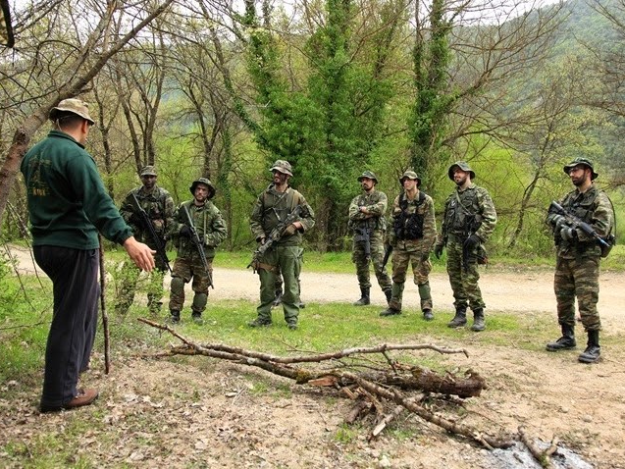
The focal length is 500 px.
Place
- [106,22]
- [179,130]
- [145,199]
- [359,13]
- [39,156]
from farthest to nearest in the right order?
[179,130]
[359,13]
[145,199]
[106,22]
[39,156]

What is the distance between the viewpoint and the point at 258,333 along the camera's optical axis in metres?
6.58

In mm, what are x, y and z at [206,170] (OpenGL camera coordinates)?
(-4760, 2886, -22455)

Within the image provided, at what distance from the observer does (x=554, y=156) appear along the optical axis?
1945cm

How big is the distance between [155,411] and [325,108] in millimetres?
14031

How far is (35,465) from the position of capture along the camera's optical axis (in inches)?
114

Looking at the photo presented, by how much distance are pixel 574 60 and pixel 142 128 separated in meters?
16.8

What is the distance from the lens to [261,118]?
17.6 m

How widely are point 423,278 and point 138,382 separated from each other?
505 centimetres

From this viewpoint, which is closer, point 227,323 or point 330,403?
point 330,403

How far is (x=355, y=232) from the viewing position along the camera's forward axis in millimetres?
9338

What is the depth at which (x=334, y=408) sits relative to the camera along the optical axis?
394 cm

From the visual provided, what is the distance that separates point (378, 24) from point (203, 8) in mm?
13266

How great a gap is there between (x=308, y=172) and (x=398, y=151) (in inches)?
124

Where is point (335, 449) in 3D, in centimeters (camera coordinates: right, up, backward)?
(15, -145, -337)

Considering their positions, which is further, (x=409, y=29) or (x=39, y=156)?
(x=409, y=29)

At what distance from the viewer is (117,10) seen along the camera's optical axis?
4.63 meters

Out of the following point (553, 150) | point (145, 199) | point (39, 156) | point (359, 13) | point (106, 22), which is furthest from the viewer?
point (553, 150)

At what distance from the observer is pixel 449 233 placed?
298 inches

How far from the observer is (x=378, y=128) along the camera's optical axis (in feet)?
57.2

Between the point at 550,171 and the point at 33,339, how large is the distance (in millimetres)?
18831

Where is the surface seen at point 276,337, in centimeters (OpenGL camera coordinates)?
(-46, -130, -635)

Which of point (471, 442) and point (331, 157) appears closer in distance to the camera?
point (471, 442)
